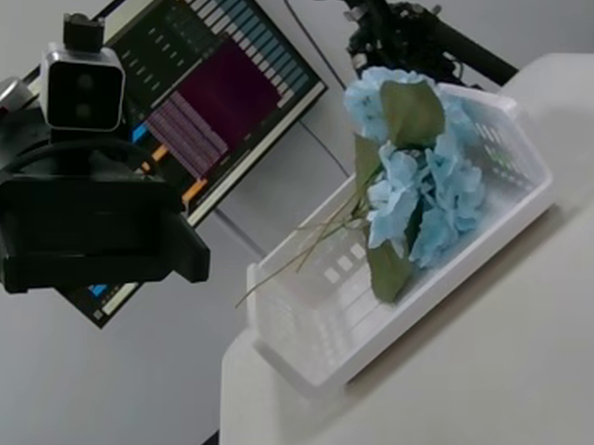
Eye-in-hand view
[request] Looking at the picture, what's the actual width of the big green leaf near column 407, row 115?
[reply] approximately 6.4cm
